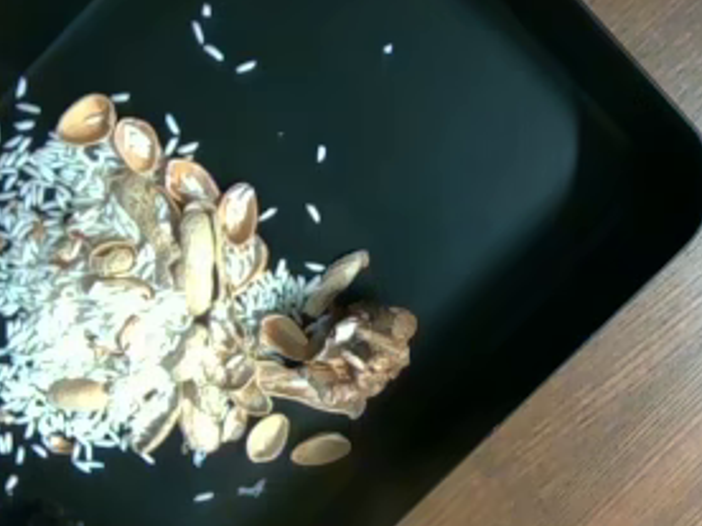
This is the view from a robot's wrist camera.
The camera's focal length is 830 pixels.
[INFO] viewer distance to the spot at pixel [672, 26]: 26cm
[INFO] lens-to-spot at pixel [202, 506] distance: 30cm
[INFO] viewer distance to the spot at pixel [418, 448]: 28cm
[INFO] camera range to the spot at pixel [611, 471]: 30cm
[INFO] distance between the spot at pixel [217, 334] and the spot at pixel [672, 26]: 18cm
